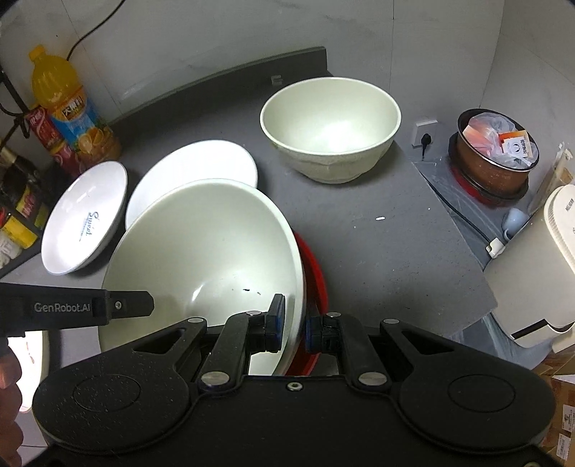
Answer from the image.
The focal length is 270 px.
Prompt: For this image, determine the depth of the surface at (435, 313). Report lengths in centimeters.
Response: 21.4

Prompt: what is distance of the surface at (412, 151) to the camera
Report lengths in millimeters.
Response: 734

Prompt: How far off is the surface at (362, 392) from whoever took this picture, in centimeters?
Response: 5.3

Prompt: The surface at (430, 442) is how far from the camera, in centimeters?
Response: 3.5

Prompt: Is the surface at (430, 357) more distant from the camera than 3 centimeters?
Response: yep

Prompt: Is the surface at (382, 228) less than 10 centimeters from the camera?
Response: nope

